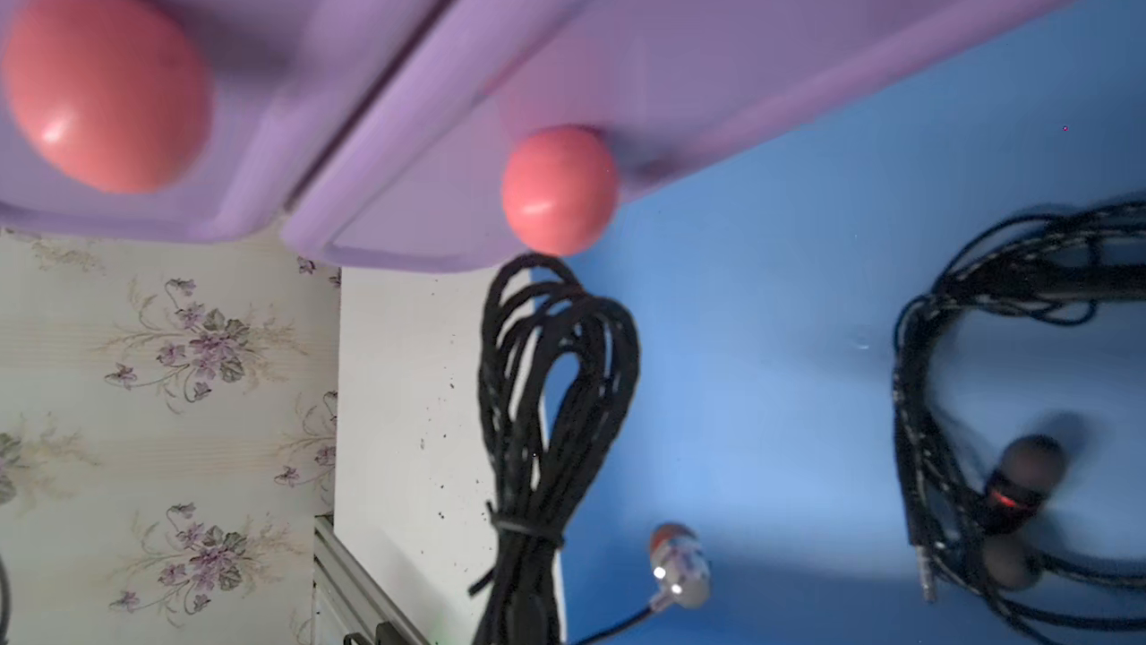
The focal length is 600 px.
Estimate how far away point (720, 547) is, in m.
0.217
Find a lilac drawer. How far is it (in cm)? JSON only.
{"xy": [681, 5], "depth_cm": 7.2}
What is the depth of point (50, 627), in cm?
56.2
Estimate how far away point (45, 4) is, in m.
0.063
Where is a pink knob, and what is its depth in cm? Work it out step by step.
Pixel: (108, 83)
Edge pixels: (48, 160), (163, 12)
Span in the image = √((163 - 48)² + (160 - 12)²) = 187 px
Real span ≈ 2.0 cm
Depth = focal length × real span / span in the image = 600 × 2.0 / 187 = 6.4 cm
